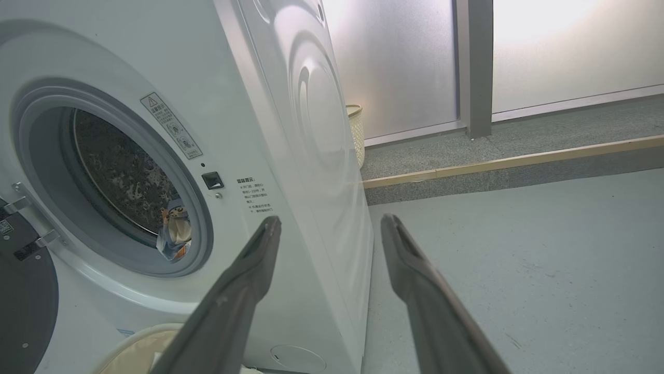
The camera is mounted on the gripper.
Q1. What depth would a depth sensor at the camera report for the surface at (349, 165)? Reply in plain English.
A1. The surface at (349, 165) appears at a camera distance of 0.656 m.

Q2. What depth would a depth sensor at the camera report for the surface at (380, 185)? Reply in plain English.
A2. The surface at (380, 185) appears at a camera distance of 1.079 m.

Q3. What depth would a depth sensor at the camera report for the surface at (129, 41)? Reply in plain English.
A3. The surface at (129, 41) appears at a camera distance of 0.258 m.

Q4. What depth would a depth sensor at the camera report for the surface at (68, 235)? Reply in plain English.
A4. The surface at (68, 235) appears at a camera distance of 0.482 m.

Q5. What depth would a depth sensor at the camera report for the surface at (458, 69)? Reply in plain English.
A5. The surface at (458, 69) appears at a camera distance of 1.099 m.

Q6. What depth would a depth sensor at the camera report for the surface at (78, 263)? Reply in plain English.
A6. The surface at (78, 263) appears at a camera distance of 0.506 m.

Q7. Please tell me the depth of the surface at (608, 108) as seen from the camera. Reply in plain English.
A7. From the viewpoint of this photo, the surface at (608, 108) is 1.039 m away.

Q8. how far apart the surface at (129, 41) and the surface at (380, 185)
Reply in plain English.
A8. A straight line from the surface at (129, 41) to the surface at (380, 185) would be 0.935 m long.

